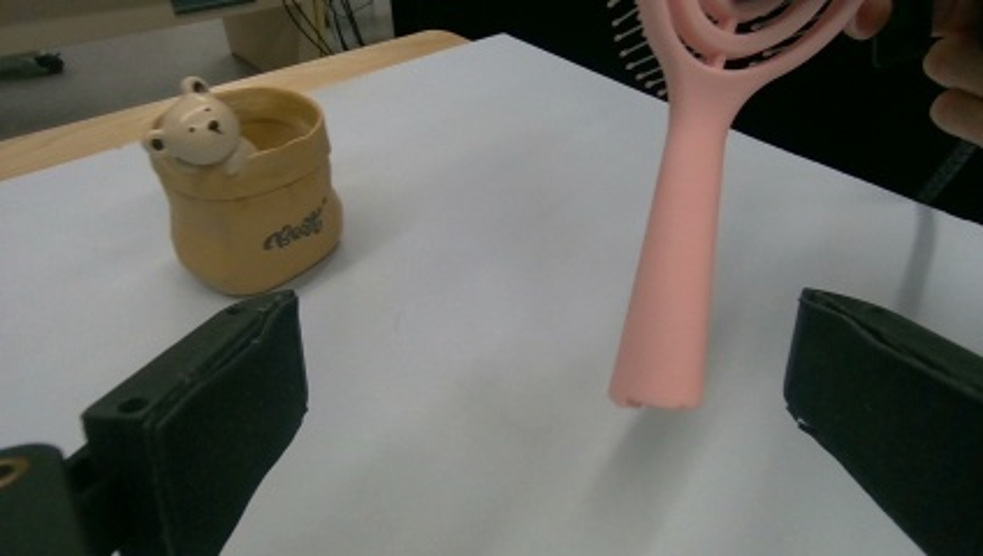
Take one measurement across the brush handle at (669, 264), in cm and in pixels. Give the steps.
Physical span ≈ 9.6 cm
Opposite edges: (654, 404), (687, 104)
Span in the image = √((687 - 654)² + (404 - 104)²) = 302 px
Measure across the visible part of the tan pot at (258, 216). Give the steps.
Physical span ≈ 7.4 cm
Opposite edges: (169, 210), (328, 169)
Span in the image = √((328 - 169)² + (210 - 169)²) = 164 px
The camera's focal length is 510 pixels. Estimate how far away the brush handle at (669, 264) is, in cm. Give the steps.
Distance from the camera = focal length × physical span / span in the image = 510 × 9.6 / 302 = 16.2 cm
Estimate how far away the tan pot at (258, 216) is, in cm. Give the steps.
Distance from the camera = focal length × physical span / span in the image = 510 × 7.4 / 164 = 23.0 cm
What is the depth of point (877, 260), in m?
0.332
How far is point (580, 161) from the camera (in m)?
0.387
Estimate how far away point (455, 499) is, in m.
0.196
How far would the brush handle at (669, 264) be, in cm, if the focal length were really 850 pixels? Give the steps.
Distance from the camera = focal length × physical span / span in the image = 850 × 9.6 / 302 = 27.0 cm
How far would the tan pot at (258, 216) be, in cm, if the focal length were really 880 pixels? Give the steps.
Distance from the camera = focal length × physical span / span in the image = 880 × 7.4 / 164 = 39.7 cm
